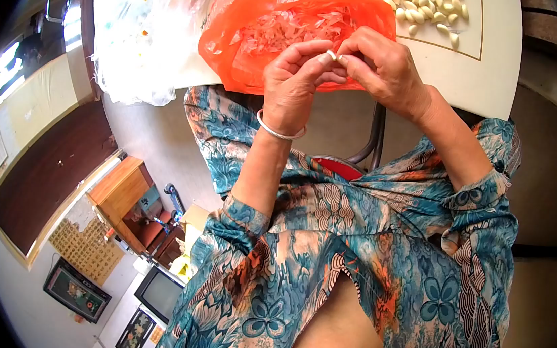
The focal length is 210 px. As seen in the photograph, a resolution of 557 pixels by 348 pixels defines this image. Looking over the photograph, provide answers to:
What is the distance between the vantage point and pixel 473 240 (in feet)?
0.47

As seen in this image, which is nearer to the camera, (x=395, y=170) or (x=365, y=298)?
(x=365, y=298)

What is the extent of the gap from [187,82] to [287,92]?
1.022 ft

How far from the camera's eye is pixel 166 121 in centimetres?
128.6

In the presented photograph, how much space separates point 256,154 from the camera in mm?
262

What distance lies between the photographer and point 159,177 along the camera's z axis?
6.533ft

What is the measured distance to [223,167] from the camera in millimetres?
424

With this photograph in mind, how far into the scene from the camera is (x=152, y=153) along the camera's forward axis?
1742 mm

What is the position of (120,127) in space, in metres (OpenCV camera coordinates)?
(-1.875, -0.545, 1.861)

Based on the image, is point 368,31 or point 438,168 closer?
point 368,31

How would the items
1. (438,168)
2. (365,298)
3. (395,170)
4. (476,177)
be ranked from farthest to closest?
(395,170) > (438,168) > (476,177) > (365,298)

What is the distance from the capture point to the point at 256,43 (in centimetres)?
29.1

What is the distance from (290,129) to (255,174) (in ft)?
0.24

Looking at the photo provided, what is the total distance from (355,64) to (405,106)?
6.9 cm

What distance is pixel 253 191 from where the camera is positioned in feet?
0.92

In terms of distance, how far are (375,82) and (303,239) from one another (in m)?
0.19

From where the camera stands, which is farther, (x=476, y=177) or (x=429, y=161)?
(x=429, y=161)

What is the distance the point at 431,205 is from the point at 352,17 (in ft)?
1.04

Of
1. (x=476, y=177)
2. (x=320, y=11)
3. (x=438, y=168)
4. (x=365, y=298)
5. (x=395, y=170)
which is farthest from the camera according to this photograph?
(x=395, y=170)

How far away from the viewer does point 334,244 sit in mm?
204

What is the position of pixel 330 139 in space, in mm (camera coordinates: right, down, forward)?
(224, -150, 862)

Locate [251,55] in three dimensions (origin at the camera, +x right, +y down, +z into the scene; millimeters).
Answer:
(-48, -196, 300)

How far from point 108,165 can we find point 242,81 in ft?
9.15
